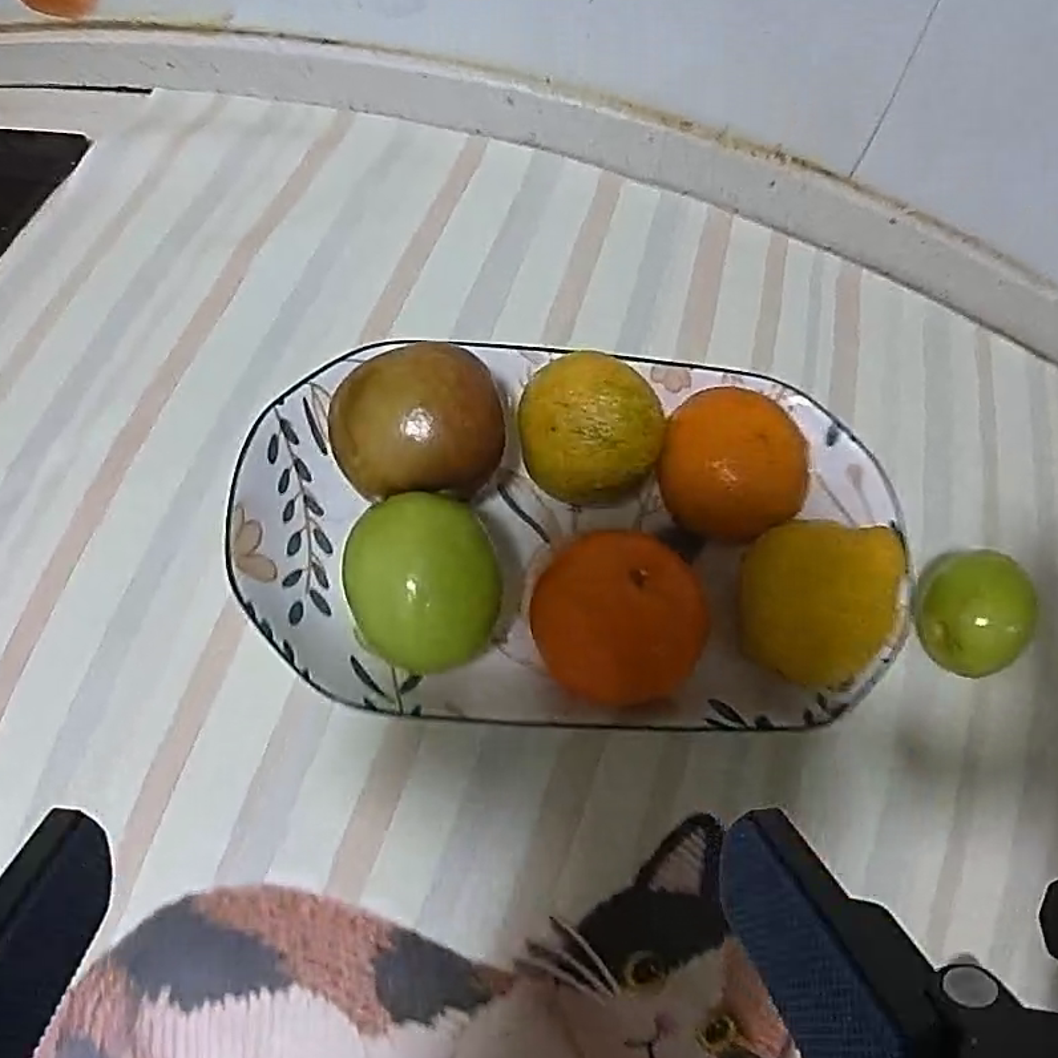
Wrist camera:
the brown fruit at (416,416) grip opening - 2.5 inches
the green apple at (423,573) grip opening - 2.0 inches
deeper of the plate and the green apple at (423,573) - The plate
